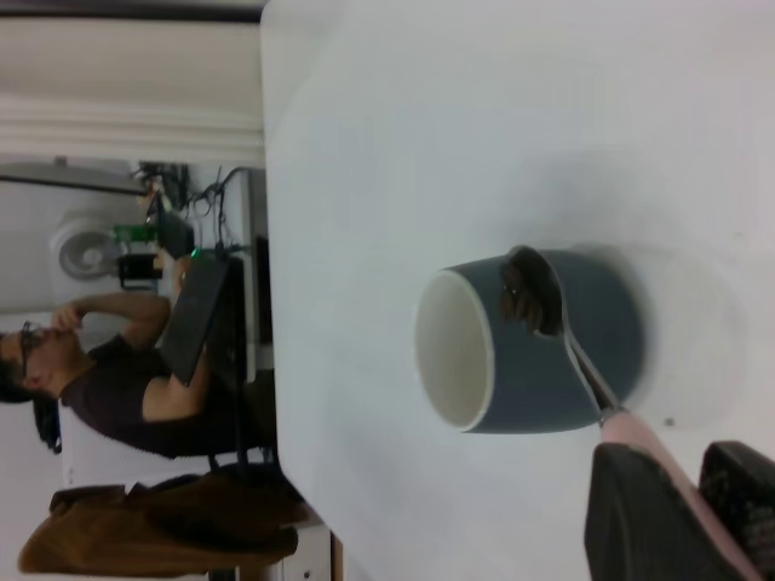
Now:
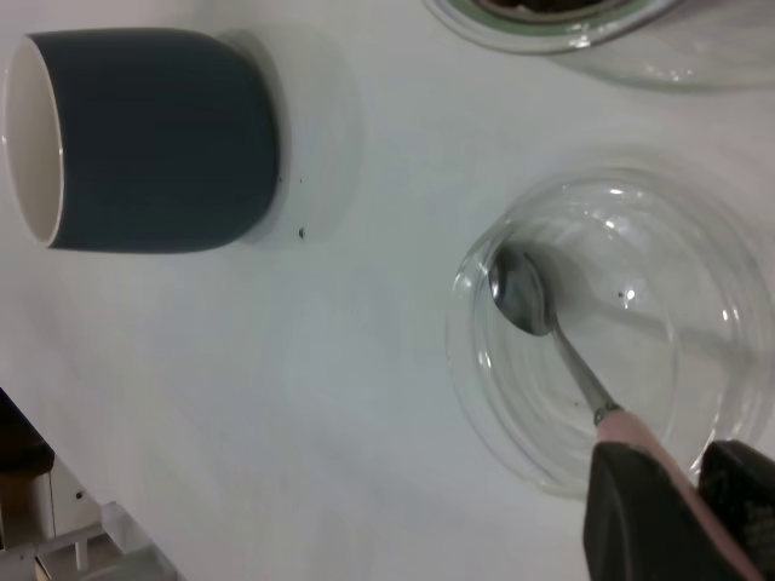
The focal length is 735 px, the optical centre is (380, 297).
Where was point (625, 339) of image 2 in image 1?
out of view
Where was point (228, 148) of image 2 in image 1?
[607, 352]
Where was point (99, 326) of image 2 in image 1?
[422, 462]
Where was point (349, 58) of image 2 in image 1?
[730, 285]
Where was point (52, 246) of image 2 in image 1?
[468, 431]
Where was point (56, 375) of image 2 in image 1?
[367, 496]
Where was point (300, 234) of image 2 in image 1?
[668, 422]
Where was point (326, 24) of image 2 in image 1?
[703, 254]
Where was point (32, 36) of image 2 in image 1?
[460, 273]
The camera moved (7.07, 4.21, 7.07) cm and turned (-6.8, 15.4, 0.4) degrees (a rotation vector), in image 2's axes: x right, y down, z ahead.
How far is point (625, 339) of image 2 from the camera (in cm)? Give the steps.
In image 1: out of view, so can't triangulate
Estimated depth ~ 19.9 cm
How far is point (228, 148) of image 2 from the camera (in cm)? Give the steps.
In image 1: (607, 352)
Lens distortion: small
Corrected for the turn = (607, 352) rotated by (6.8, -15.4, -0.4) degrees = (402, 263)
Shift in x = 402 - 228 = 174 px
Pixels from centre = 402 - 380 = 22 px
Depth = (focal length * move right - pixels from centre * move ahead) / shift = (735 * 7.07 - 22 * 7.07) / 174 = (5196.45 - 155.54) / 174 = 5040.91 / 174 = 29.0 cm
